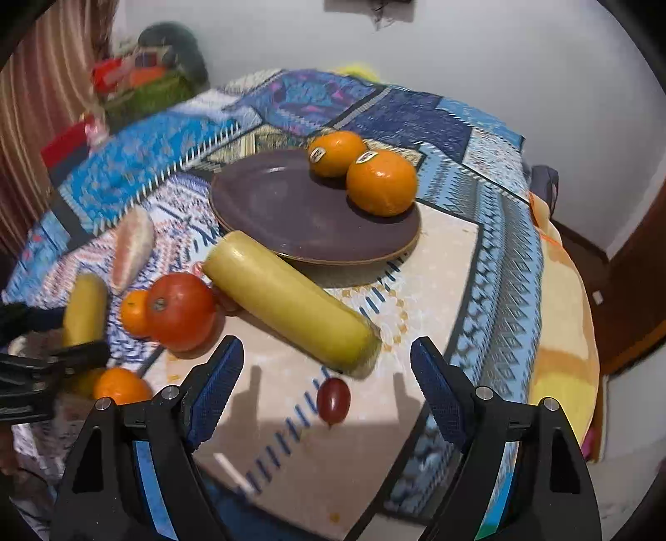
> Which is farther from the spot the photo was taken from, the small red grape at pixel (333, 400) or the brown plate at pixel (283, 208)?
the brown plate
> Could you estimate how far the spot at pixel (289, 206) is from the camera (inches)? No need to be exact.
about 9 inches
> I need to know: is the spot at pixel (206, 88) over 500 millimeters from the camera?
yes
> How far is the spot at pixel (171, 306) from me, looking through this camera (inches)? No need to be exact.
about 5 inches
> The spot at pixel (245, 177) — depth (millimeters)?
about 235 millimeters
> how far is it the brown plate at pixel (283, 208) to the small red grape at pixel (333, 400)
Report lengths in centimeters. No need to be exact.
about 17 centimeters
